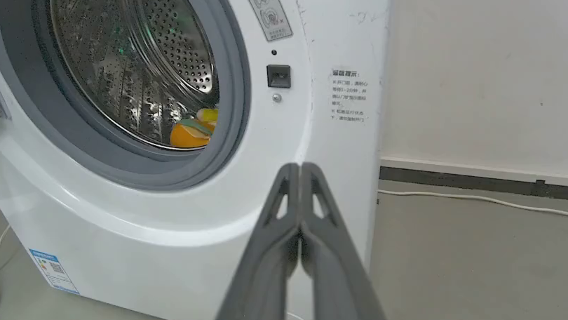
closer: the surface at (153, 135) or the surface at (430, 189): The surface at (153, 135)
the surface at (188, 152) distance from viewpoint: 50.7 centimetres
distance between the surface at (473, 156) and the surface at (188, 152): 69.2 centimetres
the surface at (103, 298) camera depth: 64.7 centimetres
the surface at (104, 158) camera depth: 47.9 centimetres
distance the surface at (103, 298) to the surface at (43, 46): 45.0 centimetres
